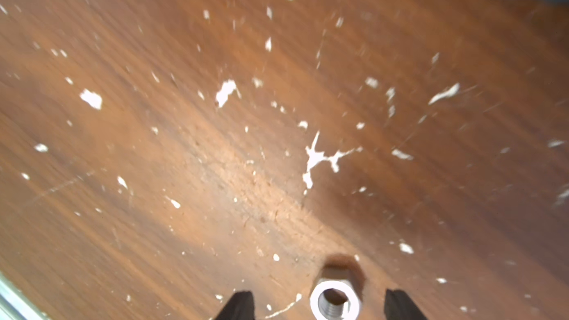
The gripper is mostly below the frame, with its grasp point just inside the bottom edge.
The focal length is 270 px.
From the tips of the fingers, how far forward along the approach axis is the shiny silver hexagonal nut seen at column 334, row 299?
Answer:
3.3 cm
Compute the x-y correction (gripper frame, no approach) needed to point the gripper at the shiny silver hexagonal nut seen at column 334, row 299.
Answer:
right: 0.8 cm / down: 3.9 cm
